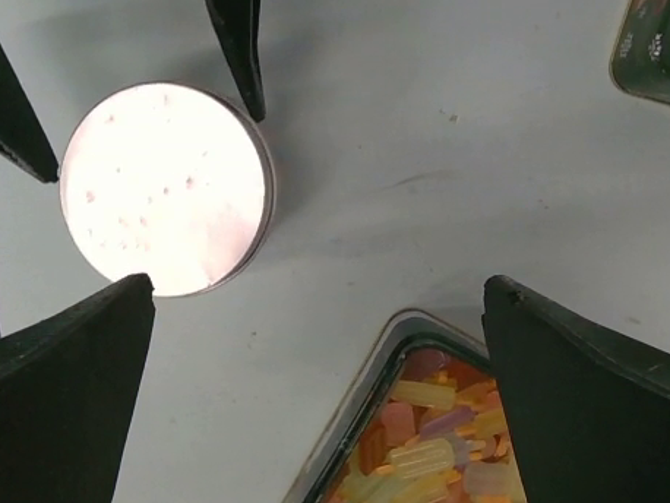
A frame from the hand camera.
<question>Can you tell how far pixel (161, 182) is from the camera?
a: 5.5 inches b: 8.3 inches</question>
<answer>b: 8.3 inches</answer>
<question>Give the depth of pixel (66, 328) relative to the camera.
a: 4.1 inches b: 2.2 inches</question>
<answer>a: 4.1 inches</answer>
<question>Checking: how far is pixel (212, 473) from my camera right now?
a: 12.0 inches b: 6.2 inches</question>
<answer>a: 12.0 inches</answer>
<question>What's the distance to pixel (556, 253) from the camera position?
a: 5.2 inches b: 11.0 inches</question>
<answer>b: 11.0 inches</answer>
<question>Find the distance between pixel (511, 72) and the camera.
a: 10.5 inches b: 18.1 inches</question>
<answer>a: 10.5 inches</answer>
